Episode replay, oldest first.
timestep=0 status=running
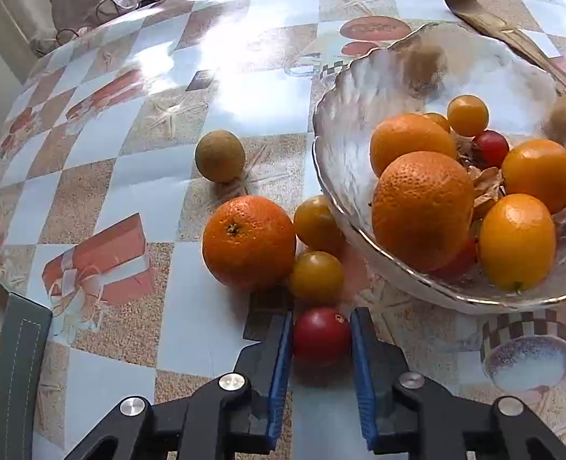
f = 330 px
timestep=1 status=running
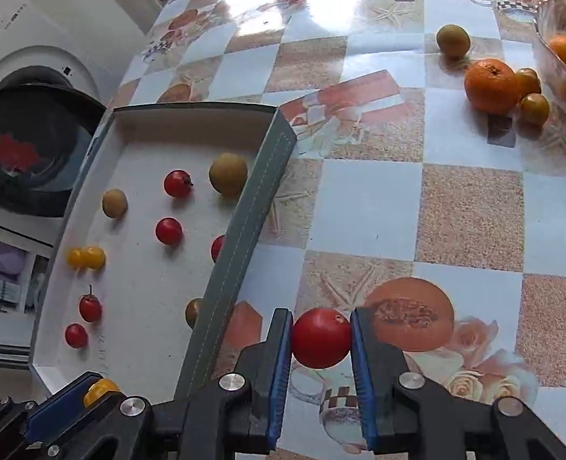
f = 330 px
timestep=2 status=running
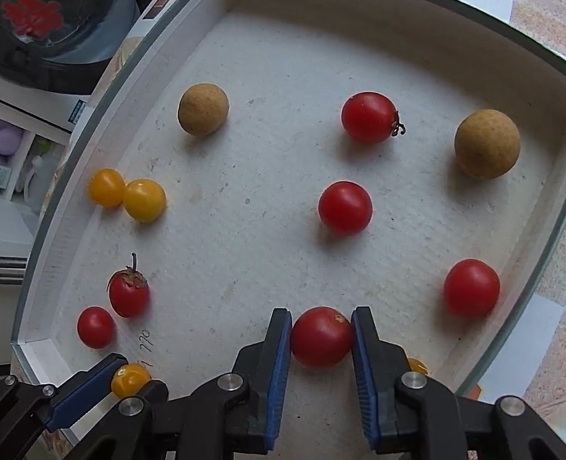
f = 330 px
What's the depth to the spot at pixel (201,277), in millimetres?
149 millimetres
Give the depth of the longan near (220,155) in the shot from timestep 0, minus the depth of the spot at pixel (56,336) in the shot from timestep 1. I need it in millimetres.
-128 millimetres
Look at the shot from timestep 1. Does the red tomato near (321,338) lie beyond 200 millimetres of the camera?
no
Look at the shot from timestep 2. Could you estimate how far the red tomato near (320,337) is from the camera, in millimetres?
108 millimetres
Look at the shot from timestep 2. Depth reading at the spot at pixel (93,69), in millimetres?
606 millimetres
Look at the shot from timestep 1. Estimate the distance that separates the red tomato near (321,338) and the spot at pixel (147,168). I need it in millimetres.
249 millimetres
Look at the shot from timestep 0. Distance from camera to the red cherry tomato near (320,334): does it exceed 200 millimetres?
no
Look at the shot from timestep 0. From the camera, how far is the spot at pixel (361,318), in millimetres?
106 millimetres
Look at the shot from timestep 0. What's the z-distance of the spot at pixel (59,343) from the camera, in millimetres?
156 millimetres
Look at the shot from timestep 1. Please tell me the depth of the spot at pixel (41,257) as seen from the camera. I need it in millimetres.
850 millimetres
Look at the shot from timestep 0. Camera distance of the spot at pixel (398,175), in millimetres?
87 millimetres
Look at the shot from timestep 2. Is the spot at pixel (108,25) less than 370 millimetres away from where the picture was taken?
no
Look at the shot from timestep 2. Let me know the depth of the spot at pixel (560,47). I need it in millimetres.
108 millimetres
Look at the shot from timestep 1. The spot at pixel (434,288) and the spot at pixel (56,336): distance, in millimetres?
361 millimetres
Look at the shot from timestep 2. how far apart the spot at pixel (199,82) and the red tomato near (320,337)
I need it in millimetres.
148 millimetres
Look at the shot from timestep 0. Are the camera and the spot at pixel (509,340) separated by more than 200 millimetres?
no
